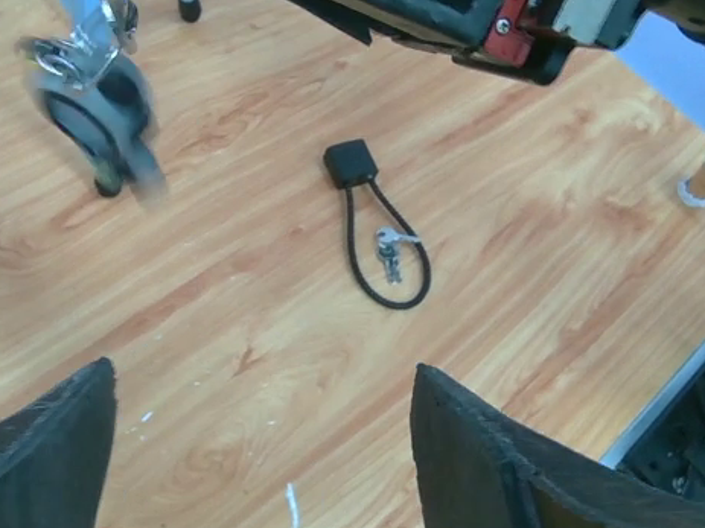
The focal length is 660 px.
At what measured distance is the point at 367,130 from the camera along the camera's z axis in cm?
56.3

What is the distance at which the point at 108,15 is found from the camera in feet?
0.398

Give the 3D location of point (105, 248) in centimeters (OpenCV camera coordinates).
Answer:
(-17.1, -1.1, 44.0)

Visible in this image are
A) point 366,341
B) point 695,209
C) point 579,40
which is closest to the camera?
point 579,40

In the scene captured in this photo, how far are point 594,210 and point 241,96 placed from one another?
31.2 centimetres

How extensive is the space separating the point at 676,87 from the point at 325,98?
0.405 metres

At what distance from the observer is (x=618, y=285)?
555 mm

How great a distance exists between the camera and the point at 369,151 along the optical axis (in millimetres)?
552

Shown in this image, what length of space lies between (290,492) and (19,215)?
0.861 ft

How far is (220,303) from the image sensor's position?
17.54 inches

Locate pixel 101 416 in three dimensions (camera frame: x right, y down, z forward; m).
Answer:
(-0.052, 0.031, 0.129)

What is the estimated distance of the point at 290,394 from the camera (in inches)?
16.84

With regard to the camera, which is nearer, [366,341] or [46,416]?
[46,416]

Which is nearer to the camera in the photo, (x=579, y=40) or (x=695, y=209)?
(x=579, y=40)

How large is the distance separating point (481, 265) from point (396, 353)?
110 millimetres

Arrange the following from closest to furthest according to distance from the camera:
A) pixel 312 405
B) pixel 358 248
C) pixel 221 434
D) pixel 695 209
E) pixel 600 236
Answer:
pixel 221 434 < pixel 312 405 < pixel 358 248 < pixel 600 236 < pixel 695 209

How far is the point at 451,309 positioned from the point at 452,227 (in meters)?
0.074

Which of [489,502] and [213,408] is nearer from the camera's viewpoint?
[489,502]

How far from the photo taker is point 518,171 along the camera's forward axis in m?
0.588

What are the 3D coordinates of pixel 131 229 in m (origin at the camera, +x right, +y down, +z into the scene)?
(-0.157, -0.025, 0.454)

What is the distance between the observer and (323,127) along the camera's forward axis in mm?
550

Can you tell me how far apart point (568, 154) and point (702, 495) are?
0.297 meters

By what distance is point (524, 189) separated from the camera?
0.579 m
